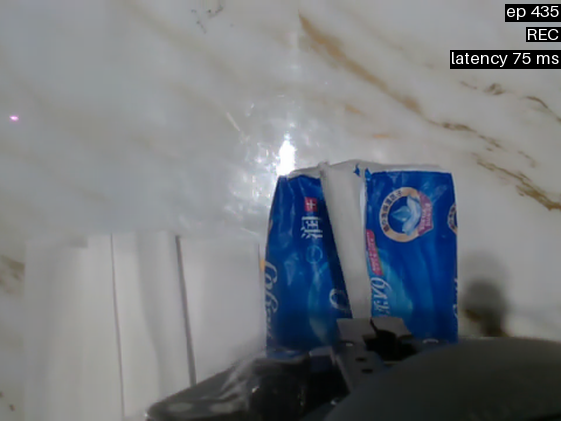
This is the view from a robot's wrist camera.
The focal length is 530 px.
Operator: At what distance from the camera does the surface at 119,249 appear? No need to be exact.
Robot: 33 cm
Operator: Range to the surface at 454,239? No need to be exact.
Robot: 30 cm
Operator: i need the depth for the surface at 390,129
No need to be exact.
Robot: 33 cm
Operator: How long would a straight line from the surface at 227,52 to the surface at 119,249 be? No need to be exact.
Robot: 14 cm
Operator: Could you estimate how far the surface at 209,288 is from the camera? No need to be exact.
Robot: 33 cm
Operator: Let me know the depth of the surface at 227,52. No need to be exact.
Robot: 34 cm
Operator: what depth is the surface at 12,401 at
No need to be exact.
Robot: 32 cm
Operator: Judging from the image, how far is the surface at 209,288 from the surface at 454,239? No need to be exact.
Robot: 15 cm
